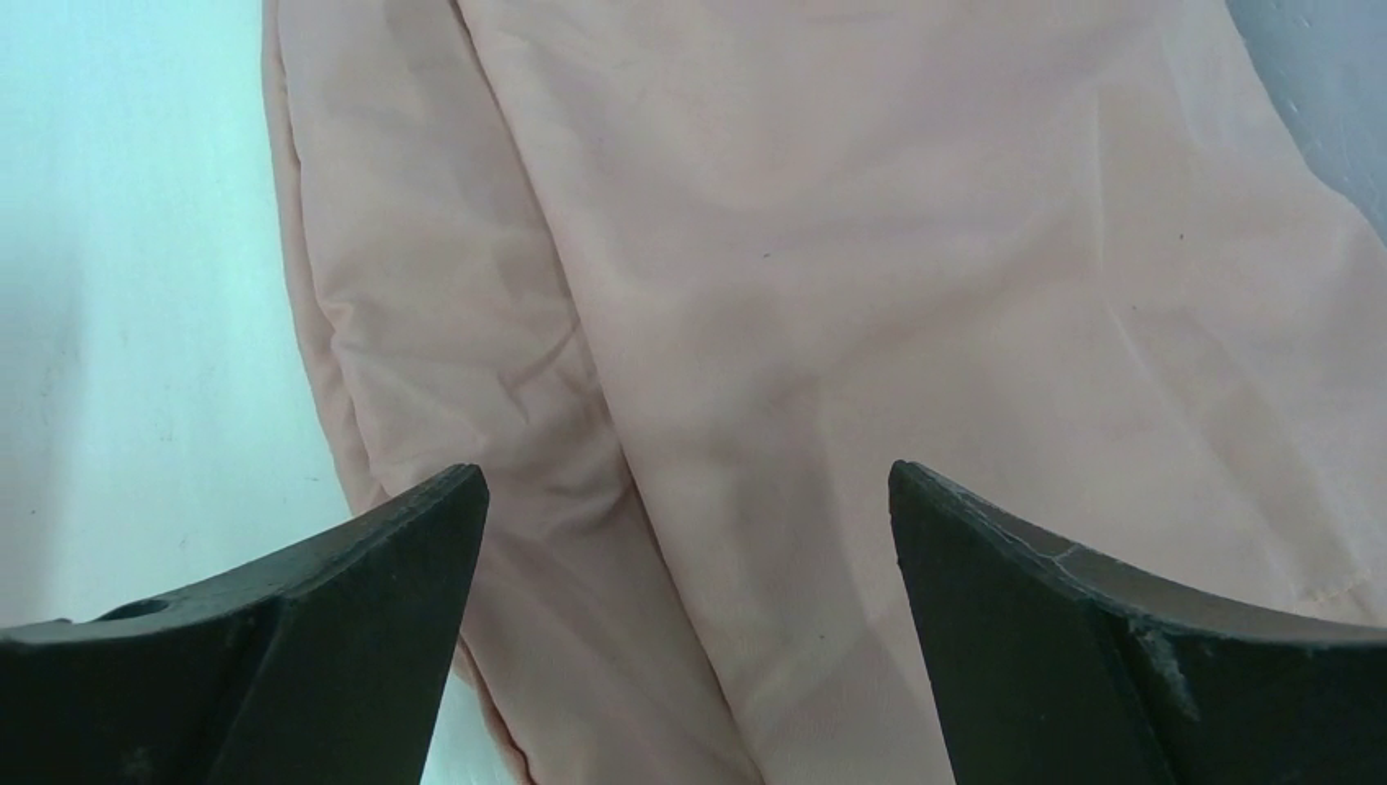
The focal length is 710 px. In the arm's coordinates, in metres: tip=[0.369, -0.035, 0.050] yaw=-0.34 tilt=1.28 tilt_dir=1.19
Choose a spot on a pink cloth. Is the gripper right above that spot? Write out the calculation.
Pink cloth: pixel (725, 249)
Spot straight below the gripper: (672, 499)
Error right in the image ≈ 0.013 m
Error up in the image ≈ 0.067 m
Image right, in the arm's axes = (cos(yaw), sin(yaw)) = (cos(-0.34), sin(-0.34)) = (0.943, -0.333)
Image up, in the arm's axes = (-sin(yaw), cos(yaw)) = (0.333, 0.943)
Move = error right * image right + error up * image up = 0.013 * (0.943, -0.333) + 0.067 * (0.333, 0.943) = (0.035, 0.059) m
New position = tip + move = (0.369, -0.035) + (0.035, 0.059) = (0.404, 0.024) m
Length of the move = sqrt(0.035^2 + 0.059^2) = 0.069 m
Lined up (within 0.02 m)? 0.069 >= 0.02, so no
